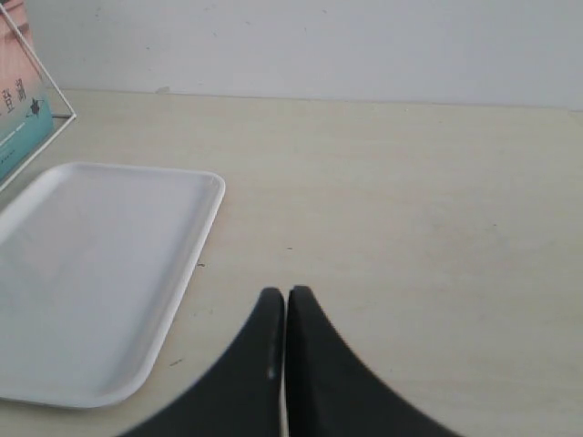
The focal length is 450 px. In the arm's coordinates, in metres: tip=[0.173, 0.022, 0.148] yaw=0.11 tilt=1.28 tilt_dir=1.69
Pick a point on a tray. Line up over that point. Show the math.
Tray: at (92, 272)
Where the gripper would land: below the picture
Error right in the picture: about -0.163 m
Error up in the picture: about 0.184 m
Picture right, in the arm's axes = (cos(yaw), sin(yaw)) = (cos(0.11), sin(0.11)) = (0.994, 0.110)
Picture up, in the arm's axes = (-sin(yaw), cos(yaw)) = (-0.110, 0.994)
Move = error right * picture right + error up * picture up = -0.163 * (0.994, 0.110) + 0.184 * (-0.110, 0.994) = (-0.182, 0.165) m
Goal = tip + move = (0.173, 0.022) + (-0.182, 0.165) = (-0.009, 0.187) m
Length of the move = sqrt((-0.182)^2 + 0.165^2) = 0.246 m
Lined up already (within 0.02 m)? 0.246 >= 0.02, so no
